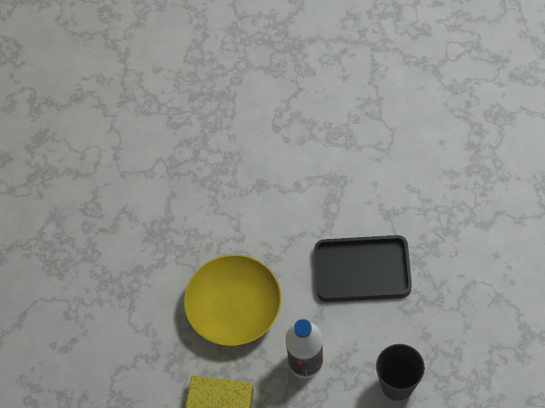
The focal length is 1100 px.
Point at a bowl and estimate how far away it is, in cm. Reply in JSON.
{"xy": [232, 299], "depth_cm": 212.3}
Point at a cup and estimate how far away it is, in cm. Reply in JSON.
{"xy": [399, 371], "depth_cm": 204.2}
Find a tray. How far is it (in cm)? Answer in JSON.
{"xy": [363, 269], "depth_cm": 213.7}
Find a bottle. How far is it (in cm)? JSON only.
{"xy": [304, 348], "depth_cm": 192.1}
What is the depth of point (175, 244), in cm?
218.6
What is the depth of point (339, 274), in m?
2.135
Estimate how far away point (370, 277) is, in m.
2.129
